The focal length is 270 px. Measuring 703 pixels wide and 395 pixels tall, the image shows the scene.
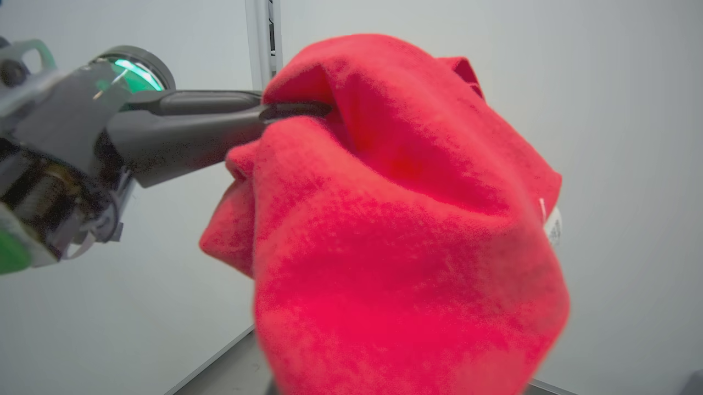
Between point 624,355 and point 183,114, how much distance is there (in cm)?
78.6

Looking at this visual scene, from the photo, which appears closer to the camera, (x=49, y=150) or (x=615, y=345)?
(x=49, y=150)

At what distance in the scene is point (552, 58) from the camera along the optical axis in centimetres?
42.6

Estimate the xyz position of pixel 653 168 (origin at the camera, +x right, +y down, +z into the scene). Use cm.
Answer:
(48.2, -4.6, 40.7)

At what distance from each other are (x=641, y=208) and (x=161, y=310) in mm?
891

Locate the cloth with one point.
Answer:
(395, 247)

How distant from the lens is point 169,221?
50.9 centimetres

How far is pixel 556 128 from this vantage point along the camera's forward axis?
1.494ft

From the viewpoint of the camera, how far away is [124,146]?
0.105 m

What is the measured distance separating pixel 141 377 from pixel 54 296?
24.7cm

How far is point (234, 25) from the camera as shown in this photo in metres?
0.533

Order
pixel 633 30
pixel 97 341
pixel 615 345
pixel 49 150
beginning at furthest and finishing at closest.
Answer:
pixel 615 345 → pixel 97 341 → pixel 633 30 → pixel 49 150

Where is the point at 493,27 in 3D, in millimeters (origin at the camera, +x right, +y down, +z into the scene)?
(243, -290, 449)

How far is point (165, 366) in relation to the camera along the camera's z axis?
0.551 metres

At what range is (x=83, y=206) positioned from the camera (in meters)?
0.116

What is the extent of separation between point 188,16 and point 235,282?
0.574m

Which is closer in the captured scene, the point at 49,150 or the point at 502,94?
the point at 49,150

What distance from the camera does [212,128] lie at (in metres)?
0.115
